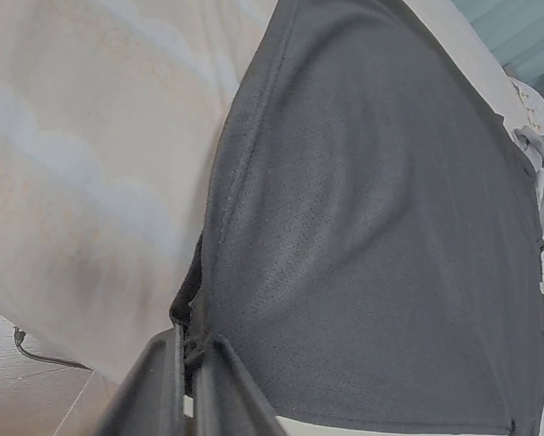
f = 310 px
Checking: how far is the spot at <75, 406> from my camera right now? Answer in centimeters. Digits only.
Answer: 38.6
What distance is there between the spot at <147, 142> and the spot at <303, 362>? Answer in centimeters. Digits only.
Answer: 11.3
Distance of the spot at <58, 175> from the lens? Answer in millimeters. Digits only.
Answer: 83
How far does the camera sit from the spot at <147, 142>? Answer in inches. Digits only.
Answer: 4.1
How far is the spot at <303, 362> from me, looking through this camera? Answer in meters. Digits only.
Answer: 0.137
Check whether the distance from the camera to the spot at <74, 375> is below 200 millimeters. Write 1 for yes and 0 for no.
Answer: 0
